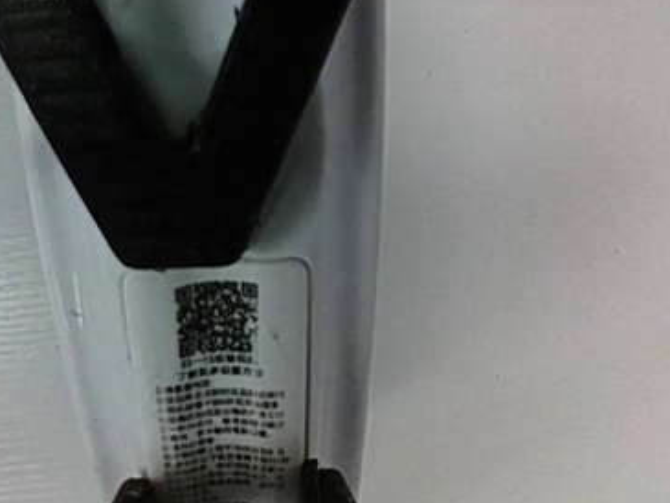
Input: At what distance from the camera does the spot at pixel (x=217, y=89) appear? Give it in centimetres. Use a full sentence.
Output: Looking through the camera, the spot at pixel (x=217, y=89) is about 6.1 centimetres away.
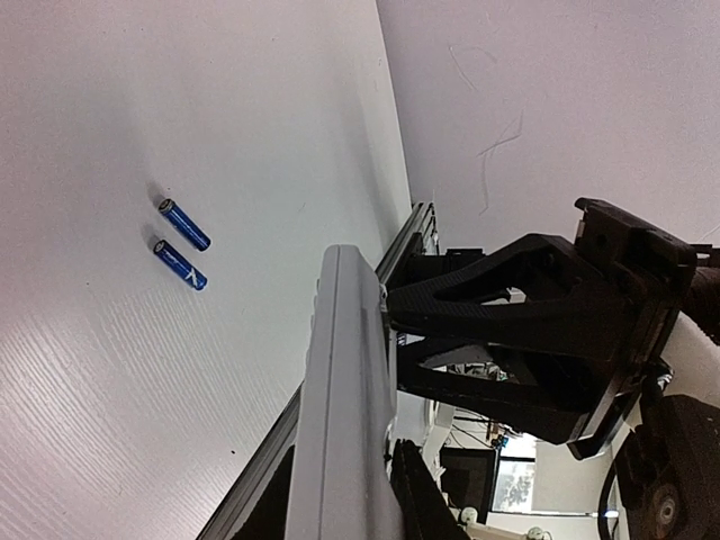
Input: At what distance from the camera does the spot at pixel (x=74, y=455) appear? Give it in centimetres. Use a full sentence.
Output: Looking through the camera, the spot at pixel (x=74, y=455) is about 14.6 centimetres away.
